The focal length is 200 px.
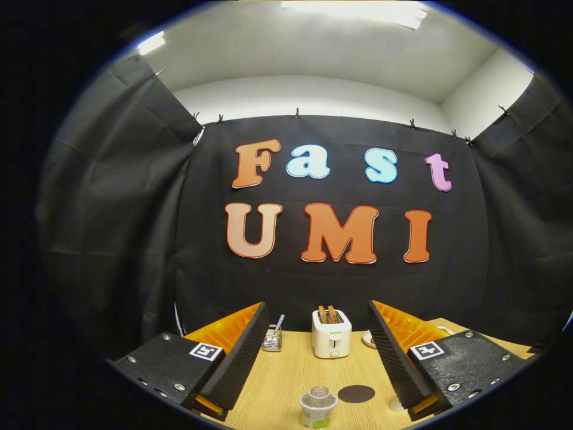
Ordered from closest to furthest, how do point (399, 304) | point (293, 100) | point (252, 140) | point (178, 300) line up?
point (399, 304) → point (178, 300) → point (252, 140) → point (293, 100)

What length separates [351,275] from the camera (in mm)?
764

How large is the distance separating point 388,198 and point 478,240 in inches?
26.51

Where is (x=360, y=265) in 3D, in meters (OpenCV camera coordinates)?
(0.311, 0.250, 0.771)

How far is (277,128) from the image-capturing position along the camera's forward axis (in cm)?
109.9

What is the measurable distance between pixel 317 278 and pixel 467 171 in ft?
4.032

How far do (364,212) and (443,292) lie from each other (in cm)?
64.8

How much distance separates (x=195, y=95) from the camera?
1.817m

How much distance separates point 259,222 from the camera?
0.900m

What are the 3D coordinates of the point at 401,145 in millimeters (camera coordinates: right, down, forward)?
(656, -485, 937)

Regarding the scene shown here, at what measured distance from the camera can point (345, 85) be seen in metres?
1.714

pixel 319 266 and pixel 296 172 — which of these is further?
pixel 296 172

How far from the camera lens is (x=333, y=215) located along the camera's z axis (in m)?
0.844

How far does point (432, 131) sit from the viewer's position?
3.161ft

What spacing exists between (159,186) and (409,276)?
1298mm

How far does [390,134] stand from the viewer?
975 mm

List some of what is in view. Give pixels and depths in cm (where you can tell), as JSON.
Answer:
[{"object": "toaster", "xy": [332, 334], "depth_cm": 46.0}, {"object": "dark coaster", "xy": [356, 393]}, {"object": "bench", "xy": [291, 376]}, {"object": "bottle", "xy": [317, 407]}]

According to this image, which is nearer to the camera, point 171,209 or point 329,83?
point 171,209
